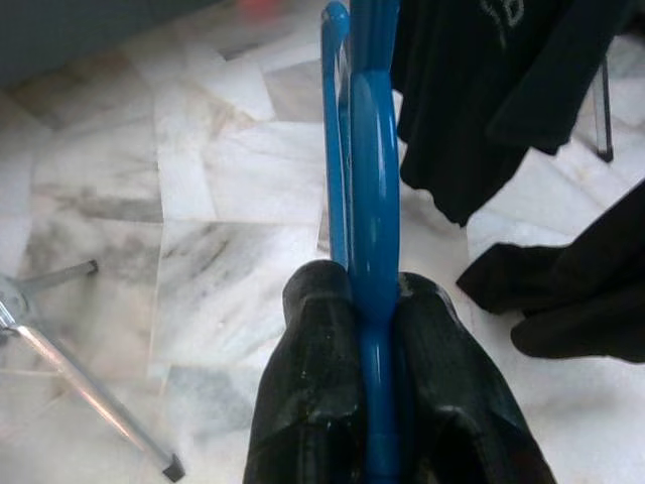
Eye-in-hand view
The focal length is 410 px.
(1) What's the range from the camera to the point at x=330, y=300?
a. 27 mm b. 76 mm c. 128 mm d. 45 mm
Solution: b
(2) Quick one: depth of the point at x=330, y=345?
a. 109 mm b. 66 mm
Solution: b
(3) How far are the point at x=153, y=350 and the point at x=232, y=439 from each other?
a. 152 mm b. 223 mm
Solution: b
(4) So which is further, the point at x=198, y=447 or the point at x=83, y=40?
a. the point at x=83, y=40 b. the point at x=198, y=447
Solution: a
